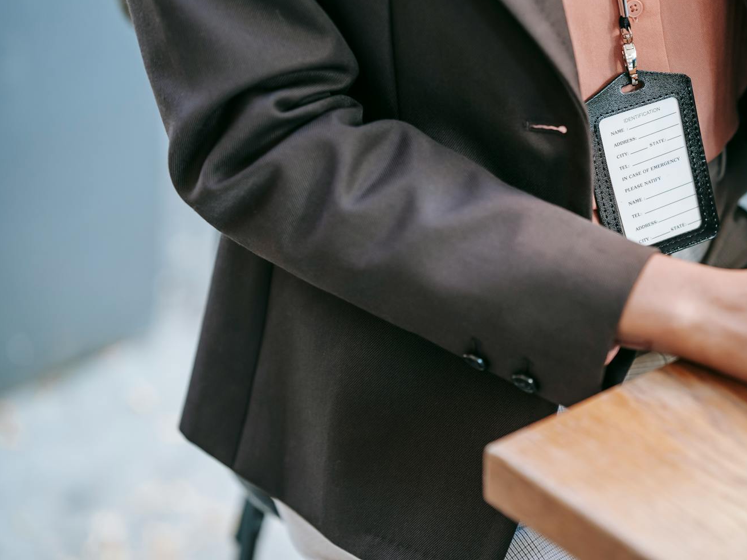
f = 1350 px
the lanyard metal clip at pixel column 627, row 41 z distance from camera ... 79.4 cm
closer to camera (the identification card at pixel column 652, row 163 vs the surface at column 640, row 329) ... The surface at column 640, row 329
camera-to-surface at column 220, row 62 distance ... 69.1 cm
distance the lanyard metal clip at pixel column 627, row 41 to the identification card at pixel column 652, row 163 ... 7.6 cm
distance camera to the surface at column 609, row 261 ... 63.7 cm
